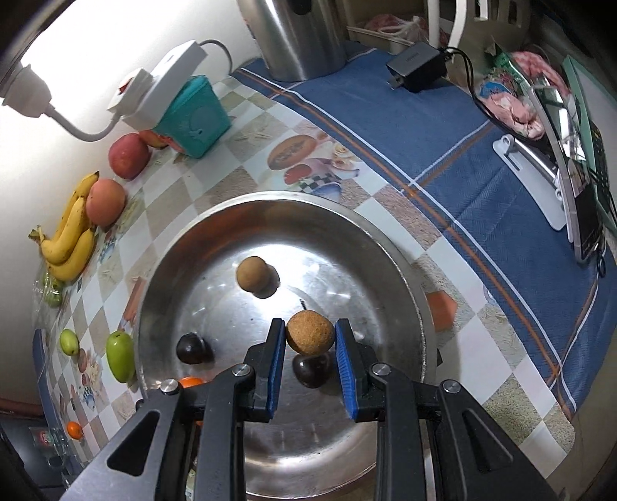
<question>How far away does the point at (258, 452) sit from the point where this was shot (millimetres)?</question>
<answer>145 mm.</answer>
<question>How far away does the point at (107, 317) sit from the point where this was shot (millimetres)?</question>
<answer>227 mm.</answer>
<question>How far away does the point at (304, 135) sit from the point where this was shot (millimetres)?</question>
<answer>220 mm.</answer>
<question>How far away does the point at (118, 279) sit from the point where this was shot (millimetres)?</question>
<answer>236 mm.</answer>
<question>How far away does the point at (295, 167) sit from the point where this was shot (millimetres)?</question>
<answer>210 mm.</answer>
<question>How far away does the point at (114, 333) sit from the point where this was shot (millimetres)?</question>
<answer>184 mm.</answer>
